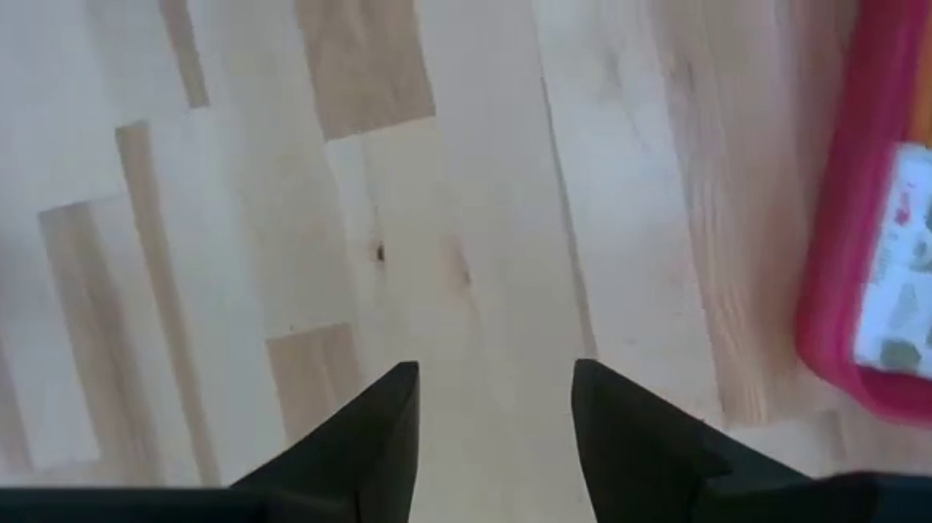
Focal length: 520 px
* **claw alignment to the red translucent case at [910, 399]:** Right: 14.5 cm and down: 3.8 cm
* **the red translucent case at [910, 399] approach depth from fingertips:** 5.2 cm
